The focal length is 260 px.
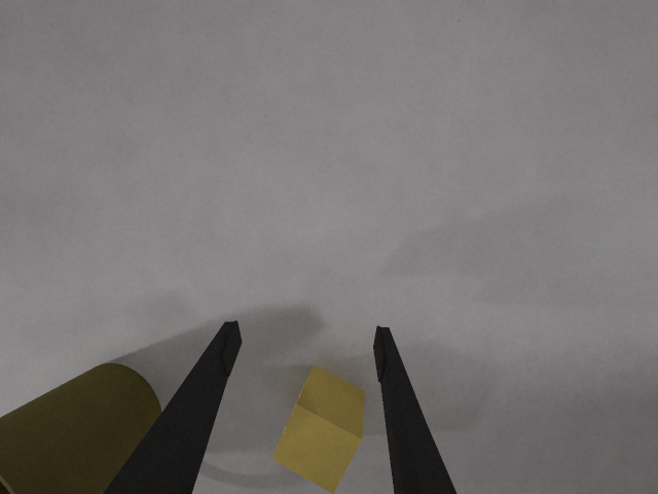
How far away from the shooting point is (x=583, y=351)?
0.15 metres

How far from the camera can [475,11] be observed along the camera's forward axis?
0.14 meters

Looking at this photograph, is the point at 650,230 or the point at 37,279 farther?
the point at 37,279

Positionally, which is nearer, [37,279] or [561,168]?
[561,168]

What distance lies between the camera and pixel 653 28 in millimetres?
131

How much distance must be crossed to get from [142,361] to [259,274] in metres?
0.13

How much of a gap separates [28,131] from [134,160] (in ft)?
0.32

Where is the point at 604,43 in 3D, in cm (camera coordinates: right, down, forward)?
(14.3, -10.5, 13.5)

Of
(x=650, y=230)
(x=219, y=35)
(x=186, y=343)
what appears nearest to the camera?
(x=650, y=230)

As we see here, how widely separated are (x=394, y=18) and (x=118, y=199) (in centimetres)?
22.4

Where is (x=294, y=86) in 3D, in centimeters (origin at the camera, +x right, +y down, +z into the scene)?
(-2.2, -10.1, 16.5)

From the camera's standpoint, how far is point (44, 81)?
19.6 cm

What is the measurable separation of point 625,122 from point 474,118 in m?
0.07

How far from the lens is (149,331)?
0.20 meters

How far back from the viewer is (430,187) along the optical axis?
0.16 meters

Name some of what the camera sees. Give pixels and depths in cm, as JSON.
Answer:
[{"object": "mug", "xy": [76, 433], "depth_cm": 16.0}, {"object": "cube", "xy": [323, 429], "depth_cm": 14.3}]

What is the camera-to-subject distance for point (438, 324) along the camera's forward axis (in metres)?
0.17

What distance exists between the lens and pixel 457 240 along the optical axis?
6.21 inches
